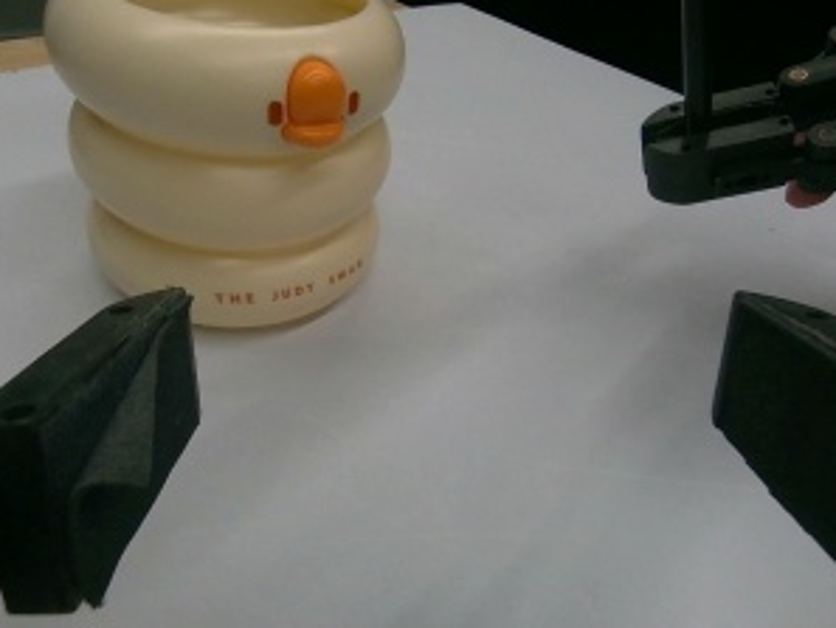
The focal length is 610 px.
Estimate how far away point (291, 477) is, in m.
0.17
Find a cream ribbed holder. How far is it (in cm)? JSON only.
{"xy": [229, 52], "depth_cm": 14.7}
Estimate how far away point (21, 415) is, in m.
0.06
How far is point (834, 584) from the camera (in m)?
0.17
